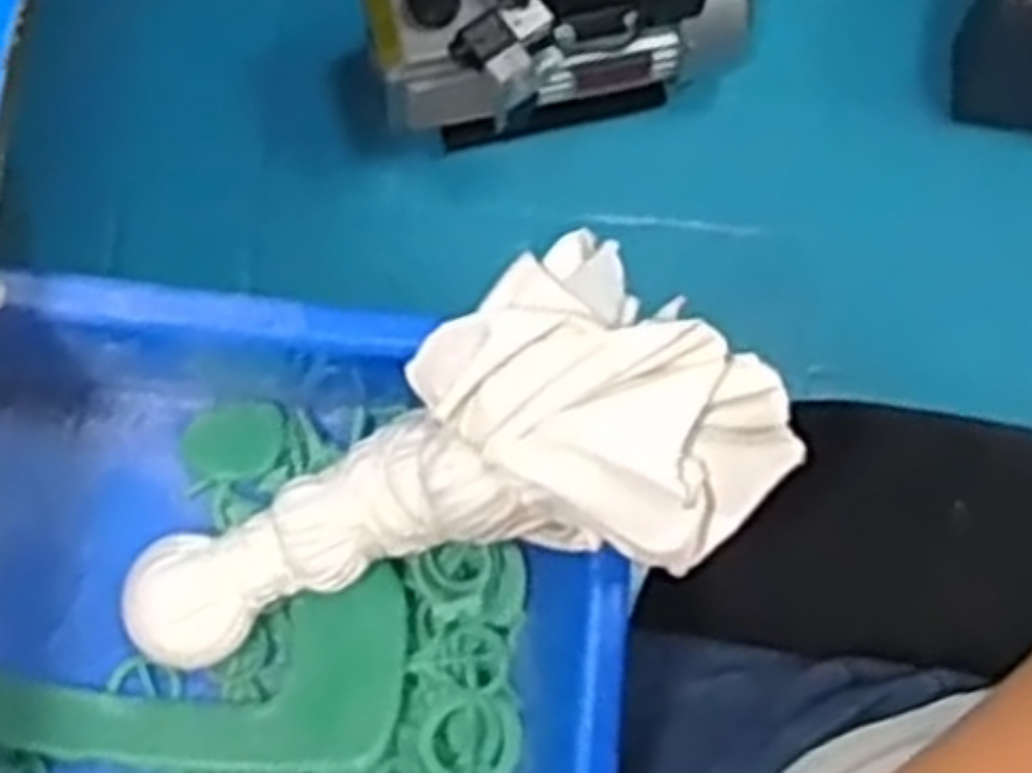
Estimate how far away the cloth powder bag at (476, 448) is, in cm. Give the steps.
Endpoints: (141, 658), (627, 276)
Real size ≈ 17.3 cm
Size in pixels = √((627 − 141)² + (658 − 276)²) = 618 px
Focal length ≈ 1500 px
Distance = focal length × real size / size in pixels = 1500 × 17.3 / 618 = 42.0 cm
